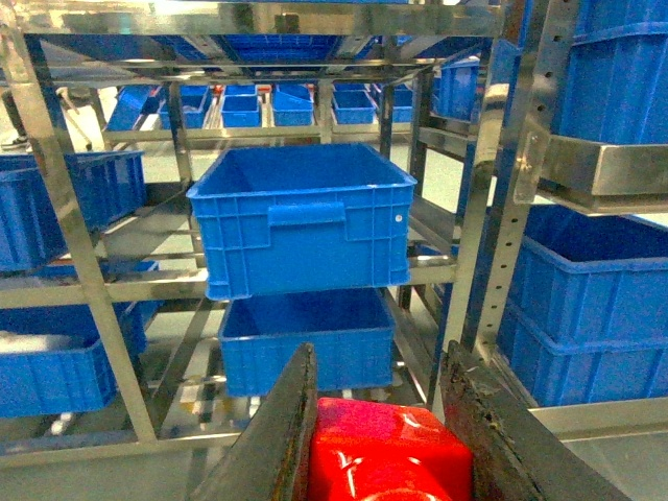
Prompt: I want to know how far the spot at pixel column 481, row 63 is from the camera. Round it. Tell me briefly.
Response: Around 63 centimeters.

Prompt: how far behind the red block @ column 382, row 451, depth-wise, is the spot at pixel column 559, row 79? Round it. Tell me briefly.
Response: Just about 58 centimeters.

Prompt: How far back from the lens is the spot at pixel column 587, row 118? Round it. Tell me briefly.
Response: Estimated at 63 centimeters.

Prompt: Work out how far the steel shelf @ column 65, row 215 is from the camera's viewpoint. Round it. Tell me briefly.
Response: Maybe 63 centimeters.

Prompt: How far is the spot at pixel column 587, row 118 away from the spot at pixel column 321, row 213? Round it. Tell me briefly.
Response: 43 centimeters

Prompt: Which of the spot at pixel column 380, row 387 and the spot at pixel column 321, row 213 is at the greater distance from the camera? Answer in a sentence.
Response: That would be the spot at pixel column 380, row 387.

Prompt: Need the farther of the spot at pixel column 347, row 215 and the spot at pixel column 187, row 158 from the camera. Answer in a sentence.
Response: That's the spot at pixel column 187, row 158.

